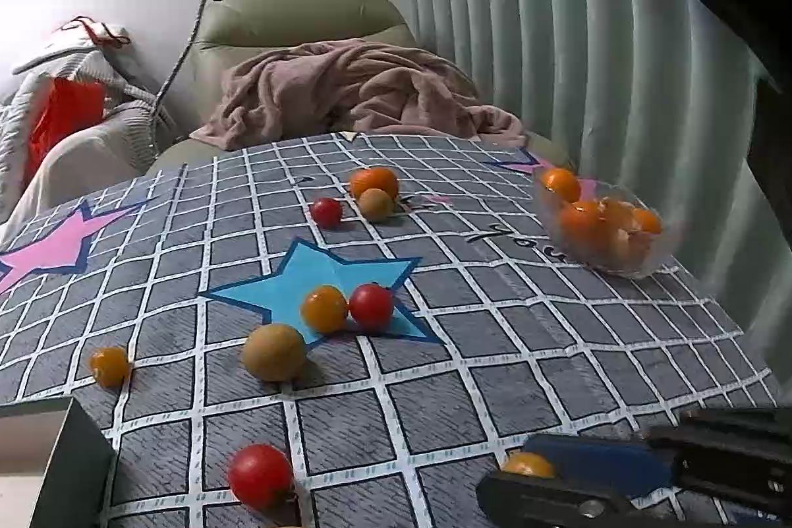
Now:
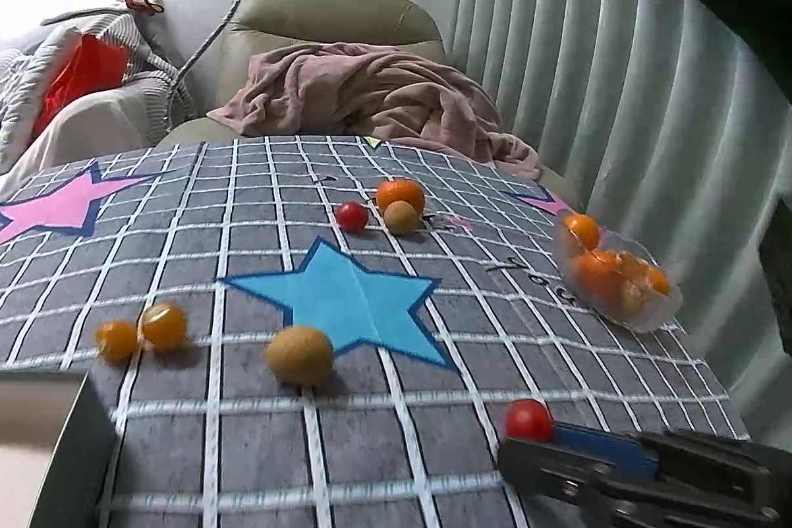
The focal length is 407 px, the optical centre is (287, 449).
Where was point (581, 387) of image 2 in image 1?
[576, 343]
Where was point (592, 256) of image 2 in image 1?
[573, 208]
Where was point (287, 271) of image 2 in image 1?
[266, 275]
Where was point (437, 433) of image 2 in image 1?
[419, 407]
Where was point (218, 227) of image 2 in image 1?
[200, 244]
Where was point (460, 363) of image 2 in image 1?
[442, 335]
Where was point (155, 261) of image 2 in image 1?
[143, 286]
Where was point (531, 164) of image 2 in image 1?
[515, 131]
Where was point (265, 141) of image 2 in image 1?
[244, 153]
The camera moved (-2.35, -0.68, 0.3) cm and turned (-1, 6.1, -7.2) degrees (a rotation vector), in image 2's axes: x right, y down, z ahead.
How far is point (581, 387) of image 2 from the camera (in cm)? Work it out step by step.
Match in image 1: (576, 343)
Lens distortion: too large to triangulate
Estimated depth ~ 18.2 cm
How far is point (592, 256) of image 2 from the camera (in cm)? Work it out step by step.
Match in image 1: (573, 208)
Lens distortion: too large to triangulate
Estimated depth ~ 20.5 cm
